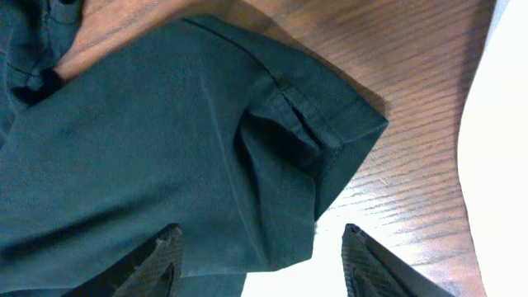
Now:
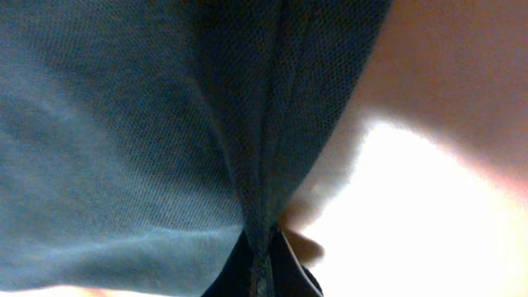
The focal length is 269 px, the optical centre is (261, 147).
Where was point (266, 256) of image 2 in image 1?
on the gripper
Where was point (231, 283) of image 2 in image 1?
on the gripper
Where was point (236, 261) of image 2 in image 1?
on the gripper
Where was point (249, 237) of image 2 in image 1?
on the gripper
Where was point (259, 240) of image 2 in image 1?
on the gripper
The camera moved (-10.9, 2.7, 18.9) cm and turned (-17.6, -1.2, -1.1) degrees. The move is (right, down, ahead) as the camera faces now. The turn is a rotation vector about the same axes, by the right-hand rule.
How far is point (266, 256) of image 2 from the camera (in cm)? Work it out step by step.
In image 1: it moves with the camera, so can't triangulate
Estimated depth ≈ 7.3 cm
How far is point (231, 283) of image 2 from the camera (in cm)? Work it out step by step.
In image 1: it moves with the camera, so can't triangulate
Estimated depth ≈ 5.7 cm
